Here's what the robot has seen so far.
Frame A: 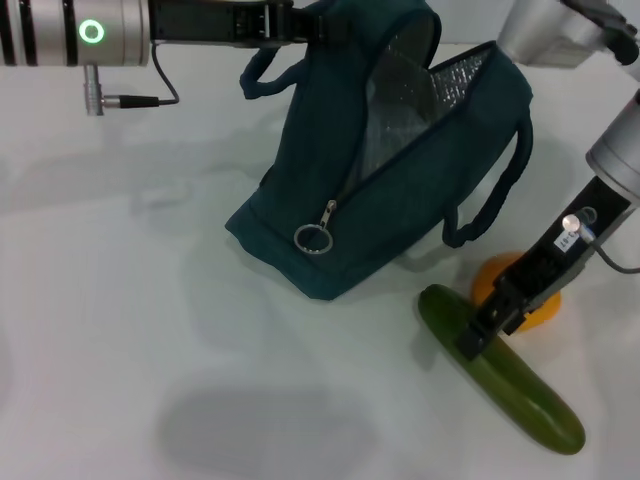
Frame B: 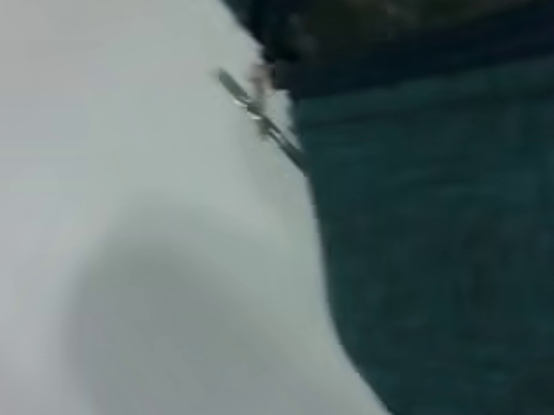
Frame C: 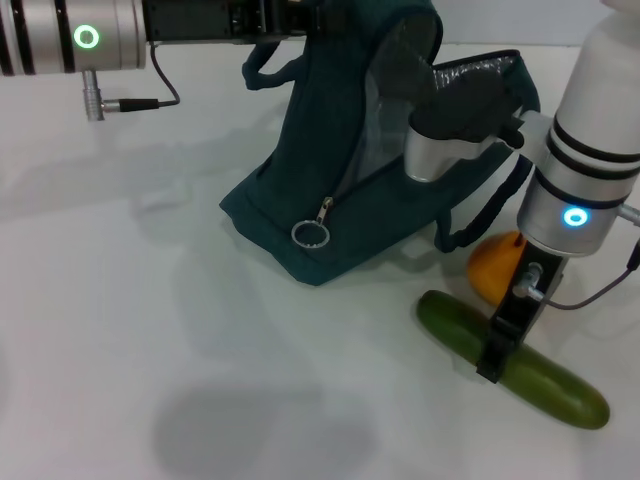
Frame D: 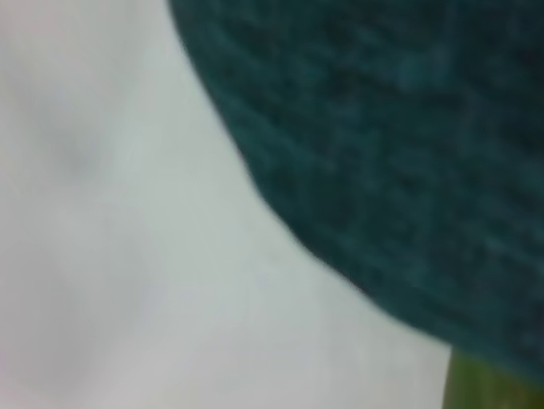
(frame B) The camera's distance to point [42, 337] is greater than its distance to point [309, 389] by 3 inches.
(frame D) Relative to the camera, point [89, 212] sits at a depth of 10 inches.
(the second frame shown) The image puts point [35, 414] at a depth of 17 inches.
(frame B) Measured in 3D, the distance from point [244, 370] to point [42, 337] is 4 inches.
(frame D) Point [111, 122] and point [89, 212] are 1 inch apart.
